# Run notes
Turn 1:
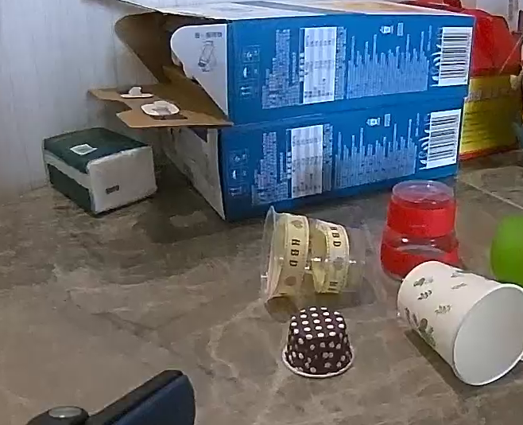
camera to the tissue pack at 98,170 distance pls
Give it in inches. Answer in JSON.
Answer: {"estimate_in": 25.2}
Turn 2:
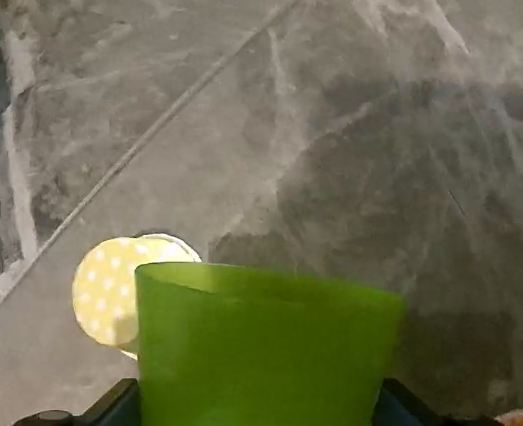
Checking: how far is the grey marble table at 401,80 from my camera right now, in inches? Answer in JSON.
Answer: {"estimate_in": 7.6}
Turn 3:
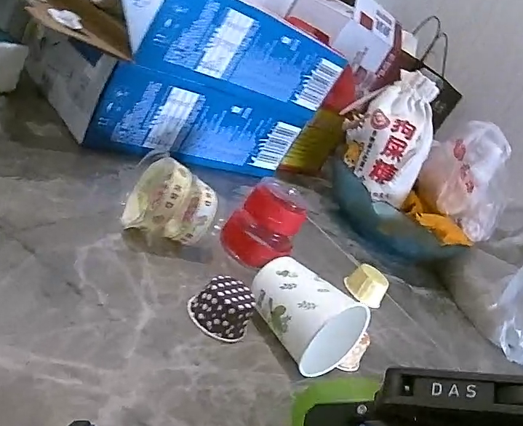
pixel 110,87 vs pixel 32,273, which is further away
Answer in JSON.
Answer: {"estimate": "pixel 110,87"}
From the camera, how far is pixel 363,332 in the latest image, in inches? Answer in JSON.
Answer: {"estimate_in": 16.9}
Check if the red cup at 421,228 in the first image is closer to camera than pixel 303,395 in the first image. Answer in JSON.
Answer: {"estimate": false}
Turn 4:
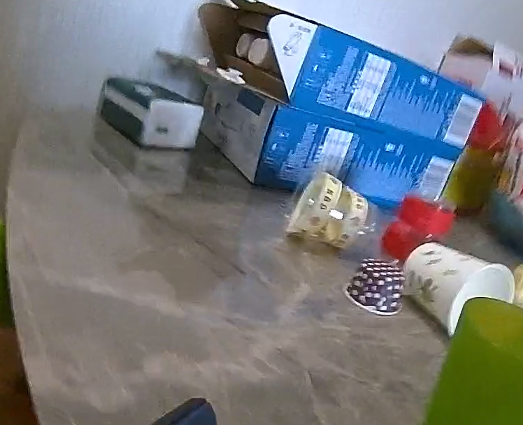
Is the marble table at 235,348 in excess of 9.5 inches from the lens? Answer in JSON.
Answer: {"estimate": true}
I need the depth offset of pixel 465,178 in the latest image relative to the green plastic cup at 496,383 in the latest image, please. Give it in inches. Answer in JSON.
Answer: {"estimate_in": 23.0}
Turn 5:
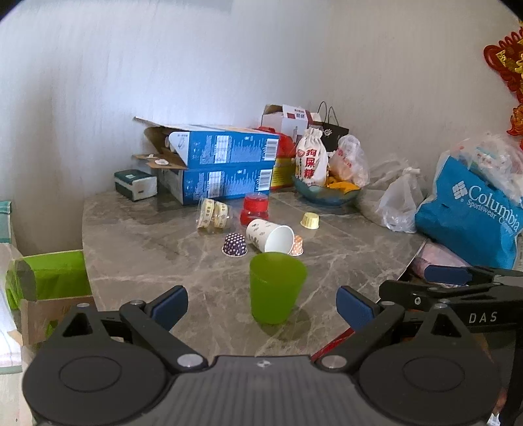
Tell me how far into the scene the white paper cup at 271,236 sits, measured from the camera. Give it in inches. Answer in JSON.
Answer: {"estimate_in": 17.3}
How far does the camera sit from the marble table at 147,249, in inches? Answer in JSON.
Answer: {"estimate_in": 17.5}
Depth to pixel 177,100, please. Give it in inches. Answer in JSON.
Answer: {"estimate_in": 28.4}
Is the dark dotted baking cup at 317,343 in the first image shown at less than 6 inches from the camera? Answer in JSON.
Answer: {"estimate": false}
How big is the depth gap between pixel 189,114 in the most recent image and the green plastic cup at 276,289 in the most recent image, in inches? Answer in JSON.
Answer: {"estimate_in": 19.4}
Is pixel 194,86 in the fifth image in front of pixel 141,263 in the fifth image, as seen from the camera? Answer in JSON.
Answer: {"estimate": false}
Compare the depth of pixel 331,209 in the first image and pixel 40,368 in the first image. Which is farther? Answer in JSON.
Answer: {"estimate": "pixel 331,209 in the first image"}
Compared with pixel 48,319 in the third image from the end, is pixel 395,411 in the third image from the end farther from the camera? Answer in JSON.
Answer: {"estimate": false}
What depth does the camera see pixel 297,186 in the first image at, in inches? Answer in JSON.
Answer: {"estimate_in": 24.9}
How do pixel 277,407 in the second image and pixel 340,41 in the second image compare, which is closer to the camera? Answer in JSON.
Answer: {"estimate": "pixel 277,407 in the second image"}
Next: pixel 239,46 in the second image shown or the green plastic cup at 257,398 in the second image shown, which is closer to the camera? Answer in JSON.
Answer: {"estimate": "green plastic cup at 257,398 in the second image shown"}
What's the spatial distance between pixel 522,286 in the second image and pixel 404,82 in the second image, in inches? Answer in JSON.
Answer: {"estimate_in": 3.3}
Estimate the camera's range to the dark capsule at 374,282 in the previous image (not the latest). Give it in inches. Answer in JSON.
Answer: {"estimate_in": 16.0}
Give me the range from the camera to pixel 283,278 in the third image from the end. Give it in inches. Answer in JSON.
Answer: {"estimate_in": 16.6}
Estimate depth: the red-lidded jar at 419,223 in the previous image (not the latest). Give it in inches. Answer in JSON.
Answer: {"estimate_in": 20.1}
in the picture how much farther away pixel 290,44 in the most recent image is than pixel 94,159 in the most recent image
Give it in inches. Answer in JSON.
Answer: {"estimate_in": 10.2}
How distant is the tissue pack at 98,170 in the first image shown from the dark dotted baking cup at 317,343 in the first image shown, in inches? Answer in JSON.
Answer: {"estimate_in": 14.2}
